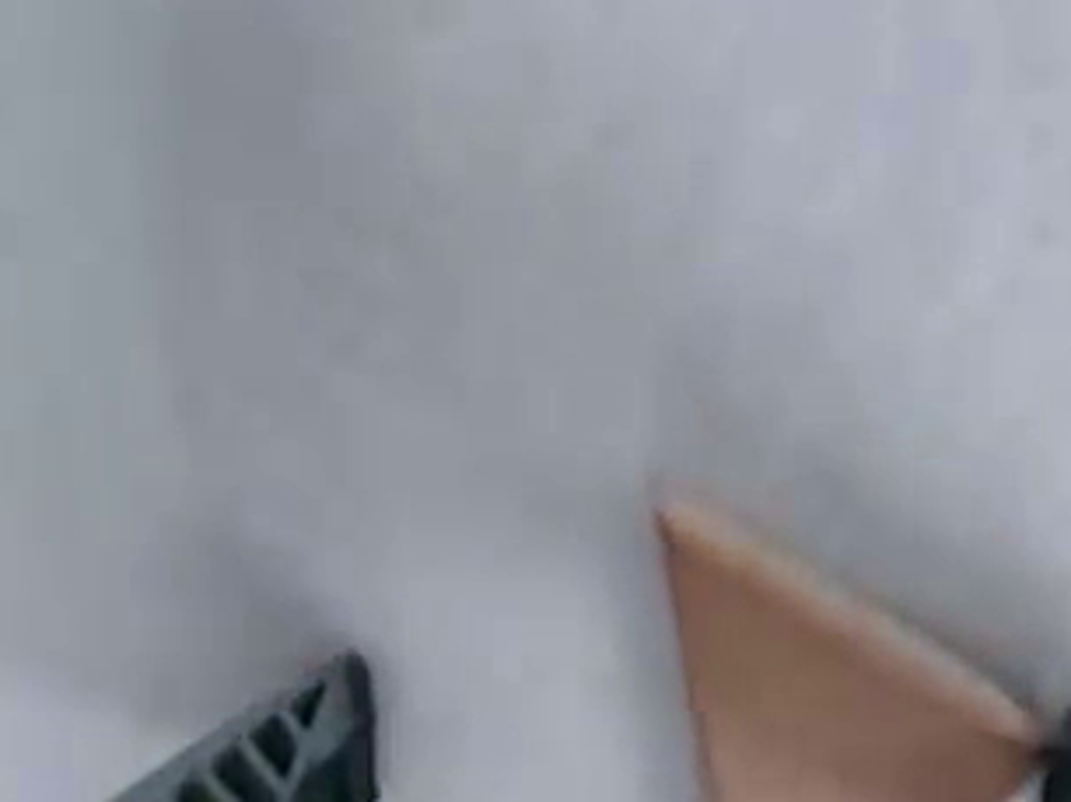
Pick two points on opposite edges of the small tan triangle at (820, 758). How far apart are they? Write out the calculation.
Physical span ~ 2.4 cm
Endpoints: (698, 780), (1036, 722)
Apparent span = sqrt((1036 - 698)**2 + (780 - 722)**2) = 343 px
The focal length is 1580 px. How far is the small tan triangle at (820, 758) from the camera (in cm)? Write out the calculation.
Depth = focal length * physical span / apparent span = 1580 * 2.4 / 343 = 11.1 cm
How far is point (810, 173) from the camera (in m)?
0.10
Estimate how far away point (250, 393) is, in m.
0.10
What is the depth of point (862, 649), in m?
0.11
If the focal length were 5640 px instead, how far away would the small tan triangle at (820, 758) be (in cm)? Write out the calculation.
Depth = focal length * physical span / apparent span = 5640 * 2.4 / 343 = 39.5 cm
